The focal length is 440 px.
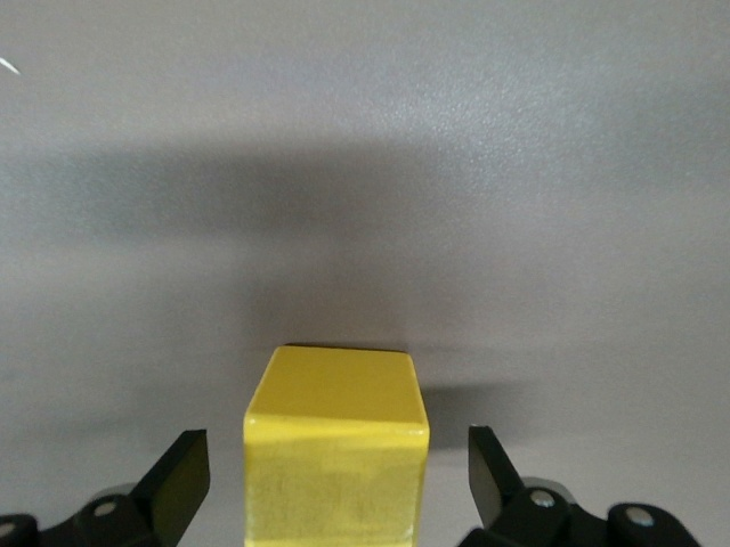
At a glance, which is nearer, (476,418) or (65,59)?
(65,59)

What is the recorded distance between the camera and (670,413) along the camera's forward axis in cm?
16.7

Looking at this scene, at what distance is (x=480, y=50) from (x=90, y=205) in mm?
138

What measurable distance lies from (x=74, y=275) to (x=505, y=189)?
0.500 ft

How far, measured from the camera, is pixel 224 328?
0.159 metres

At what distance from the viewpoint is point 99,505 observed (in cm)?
10.3

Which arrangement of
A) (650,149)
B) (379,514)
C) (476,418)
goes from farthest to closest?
1. (476,418)
2. (650,149)
3. (379,514)

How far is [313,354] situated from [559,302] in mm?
89

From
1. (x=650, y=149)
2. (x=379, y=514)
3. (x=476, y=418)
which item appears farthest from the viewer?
(x=476, y=418)

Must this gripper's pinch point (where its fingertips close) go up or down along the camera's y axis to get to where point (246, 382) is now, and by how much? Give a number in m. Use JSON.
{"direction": "up", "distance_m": 0.020}

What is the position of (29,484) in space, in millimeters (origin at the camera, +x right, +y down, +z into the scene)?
(-135, 83, 174)

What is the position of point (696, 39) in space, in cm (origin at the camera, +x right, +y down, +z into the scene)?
(10.2, -7.3, 13.6)

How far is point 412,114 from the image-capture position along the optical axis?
0.142 m

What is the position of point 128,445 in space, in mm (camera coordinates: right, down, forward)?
(-93, 66, 170)

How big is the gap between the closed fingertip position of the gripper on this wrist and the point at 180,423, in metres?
0.061

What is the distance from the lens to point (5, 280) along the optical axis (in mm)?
155

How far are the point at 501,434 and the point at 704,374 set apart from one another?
79 millimetres

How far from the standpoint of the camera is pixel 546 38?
5.36 inches

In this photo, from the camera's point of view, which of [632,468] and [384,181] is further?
[632,468]

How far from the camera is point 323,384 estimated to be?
13.5cm

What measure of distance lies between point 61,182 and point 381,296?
115mm

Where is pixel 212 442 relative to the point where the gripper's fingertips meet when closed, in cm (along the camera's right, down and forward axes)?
(-4.9, 0.5, 0.6)

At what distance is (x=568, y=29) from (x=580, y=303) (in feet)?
0.296

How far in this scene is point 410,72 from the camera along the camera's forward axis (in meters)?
0.139

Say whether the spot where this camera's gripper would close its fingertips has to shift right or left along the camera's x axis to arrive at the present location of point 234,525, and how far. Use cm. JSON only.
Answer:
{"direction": "left", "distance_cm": 4.4}

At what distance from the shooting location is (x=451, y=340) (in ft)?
0.525
